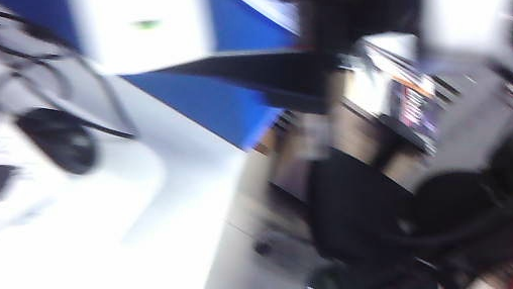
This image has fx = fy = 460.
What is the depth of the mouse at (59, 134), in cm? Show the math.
Actual size ≈ 9.6 cm
Opposite edges: (34, 109), (92, 167)
Apparent size = √((92 − 34)² + (167 − 109)²) = 82 px
Distance = focal length × actual size / apparent size = 460 × 9.6 / 82 = 53.9 cm
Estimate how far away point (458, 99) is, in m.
2.066
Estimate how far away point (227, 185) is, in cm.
76.9
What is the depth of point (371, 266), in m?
0.548
